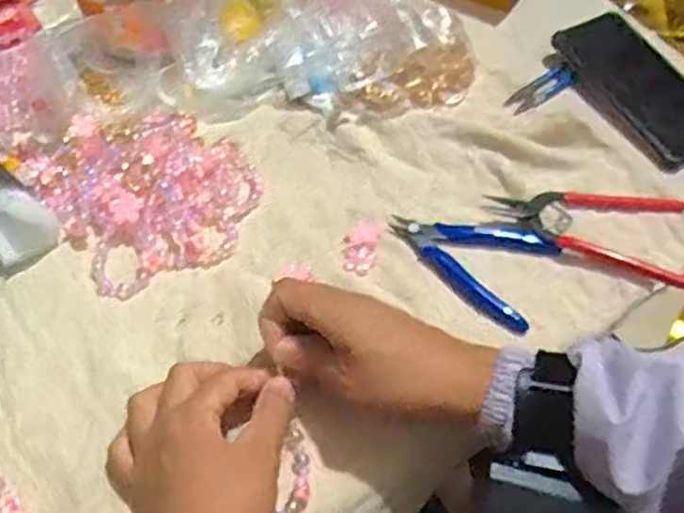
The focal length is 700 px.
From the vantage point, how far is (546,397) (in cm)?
35.9

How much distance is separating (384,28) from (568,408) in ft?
1.121

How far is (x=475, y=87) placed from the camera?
0.603 m

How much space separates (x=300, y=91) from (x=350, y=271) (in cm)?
17.8

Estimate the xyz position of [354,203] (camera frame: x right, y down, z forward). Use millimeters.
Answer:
(10, -40, 531)

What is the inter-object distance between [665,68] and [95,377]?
20.61 inches

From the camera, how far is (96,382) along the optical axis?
459 mm

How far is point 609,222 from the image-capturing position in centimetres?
51.8

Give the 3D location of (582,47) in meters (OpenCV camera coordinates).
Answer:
(0.209, -0.181, 0.604)

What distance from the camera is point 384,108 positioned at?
0.584 meters

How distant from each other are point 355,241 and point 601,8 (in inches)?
13.62

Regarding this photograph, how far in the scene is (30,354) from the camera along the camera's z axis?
1.548 ft

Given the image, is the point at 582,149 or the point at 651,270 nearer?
the point at 651,270

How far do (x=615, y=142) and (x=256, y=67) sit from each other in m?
0.298

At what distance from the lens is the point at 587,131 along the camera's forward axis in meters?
0.557

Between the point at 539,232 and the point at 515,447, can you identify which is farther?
the point at 539,232

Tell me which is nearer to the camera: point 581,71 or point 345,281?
point 345,281

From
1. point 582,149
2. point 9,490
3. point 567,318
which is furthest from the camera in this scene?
point 582,149

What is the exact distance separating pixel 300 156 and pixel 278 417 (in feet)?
0.757

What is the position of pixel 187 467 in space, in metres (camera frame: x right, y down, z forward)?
(-0.081, 0.111, 0.371)

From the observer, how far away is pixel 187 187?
0.525 metres

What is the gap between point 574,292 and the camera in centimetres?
48.8

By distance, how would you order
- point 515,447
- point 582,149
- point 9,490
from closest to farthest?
point 515,447
point 9,490
point 582,149
